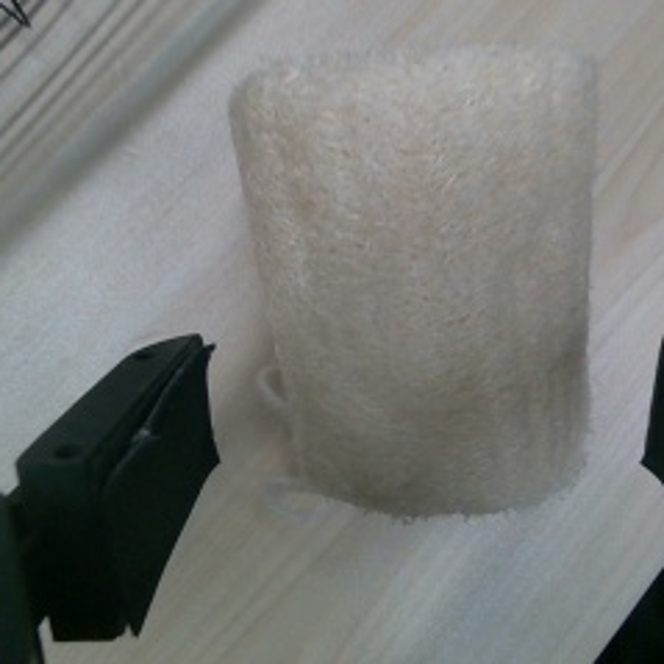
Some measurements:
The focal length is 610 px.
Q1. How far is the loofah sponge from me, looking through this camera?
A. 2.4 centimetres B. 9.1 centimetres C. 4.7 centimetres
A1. B

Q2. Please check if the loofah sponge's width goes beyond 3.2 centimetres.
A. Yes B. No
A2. A

